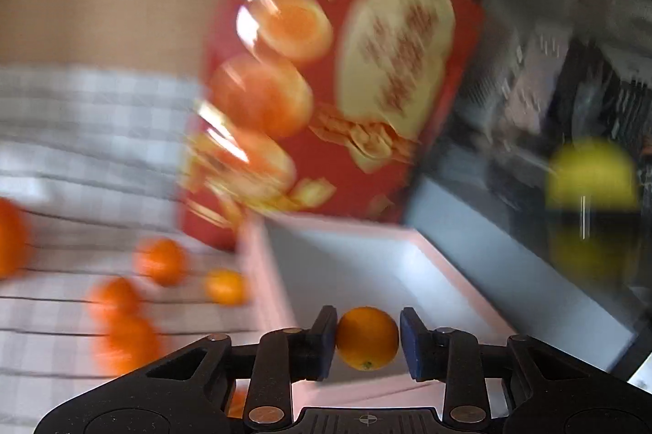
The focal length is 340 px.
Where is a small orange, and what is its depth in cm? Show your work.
Location: (366, 336)
Edge pixels: (366, 306), (366, 370)
Size in the image = 370 - 306 = 64 px
Physical size ≈ 2.6 cm
Depth = focal length · physical size / size in the image = 340 · 2.6 / 64 = 13.8 cm
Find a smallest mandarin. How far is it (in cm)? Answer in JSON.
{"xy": [227, 287], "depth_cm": 26.7}
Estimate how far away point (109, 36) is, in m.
0.236
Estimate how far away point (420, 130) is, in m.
0.349
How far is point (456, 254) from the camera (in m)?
0.380
